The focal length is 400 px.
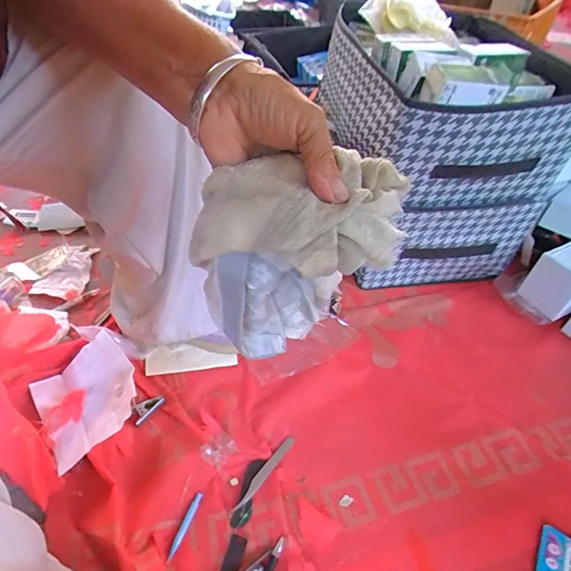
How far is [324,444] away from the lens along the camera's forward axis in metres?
0.537

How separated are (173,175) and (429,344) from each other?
475mm

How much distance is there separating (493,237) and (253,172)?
0.590 metres

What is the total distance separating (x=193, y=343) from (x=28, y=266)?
384 millimetres

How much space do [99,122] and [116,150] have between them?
26mm

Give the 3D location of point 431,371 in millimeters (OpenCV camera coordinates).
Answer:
(214, 129, 615)

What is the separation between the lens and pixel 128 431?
519 mm

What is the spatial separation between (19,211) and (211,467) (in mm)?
713

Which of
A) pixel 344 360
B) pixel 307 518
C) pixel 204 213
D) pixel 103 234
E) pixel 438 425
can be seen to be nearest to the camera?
pixel 204 213

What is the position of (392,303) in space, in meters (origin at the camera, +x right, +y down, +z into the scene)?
(0.187, 0.034, 0.730)

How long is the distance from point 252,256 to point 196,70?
115 mm

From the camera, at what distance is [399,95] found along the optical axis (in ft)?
1.706

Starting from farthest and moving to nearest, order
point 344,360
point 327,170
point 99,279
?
point 99,279
point 344,360
point 327,170

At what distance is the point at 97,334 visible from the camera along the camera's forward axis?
22.35 inches

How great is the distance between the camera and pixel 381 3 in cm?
66.6

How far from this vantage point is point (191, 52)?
0.780 feet

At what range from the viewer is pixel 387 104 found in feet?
1.817

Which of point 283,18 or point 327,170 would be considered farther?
point 283,18

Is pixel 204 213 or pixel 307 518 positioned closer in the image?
pixel 204 213

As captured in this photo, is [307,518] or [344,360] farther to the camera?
[344,360]

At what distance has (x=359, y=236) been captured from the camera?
0.226 m

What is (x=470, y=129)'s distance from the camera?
0.541 meters

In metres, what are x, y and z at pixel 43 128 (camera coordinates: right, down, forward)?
(-0.213, -0.138, 0.337)
